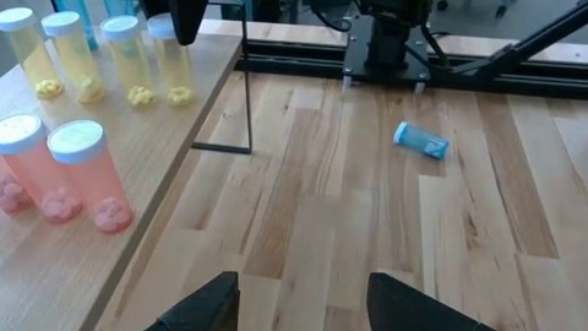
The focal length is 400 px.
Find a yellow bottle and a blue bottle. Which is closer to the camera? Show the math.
Yellow bottle: pixel (64, 27), depth ≈ 28.0 cm
Blue bottle: pixel (412, 137), depth ≈ 48.9 cm
Depths: 28.0 < 48.9
Answer: yellow bottle
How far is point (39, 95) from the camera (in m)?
0.33
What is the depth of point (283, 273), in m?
0.38
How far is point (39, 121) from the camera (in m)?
0.20
